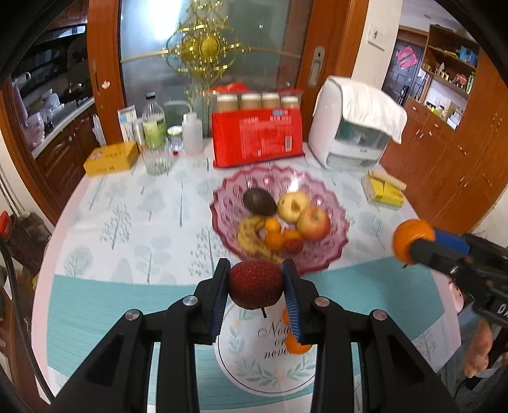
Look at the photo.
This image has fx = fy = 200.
If the wrist rolled 180 degrees so the camera is upside down, would the white appliance at column 349, row 133 show up to the right or left of the banana at column 251, row 236?
Left
If this photo were flipped vertically, top to bottom, would the avocado at column 259, row 201 be on the left or right side of the white appliance at column 349, row 133?
Left
If the banana at column 251, row 236 were put where the red package at column 257, row 139 is and the red package at column 257, row 139 where the banana at column 251, row 236 is, would the red package at column 257, row 139 be moving toward the camera?
Yes
To bring the camera into contact with one of the red strawberry-like fruit at column 256, row 284 or the banana at column 251, row 236, which needs less travel?
The red strawberry-like fruit
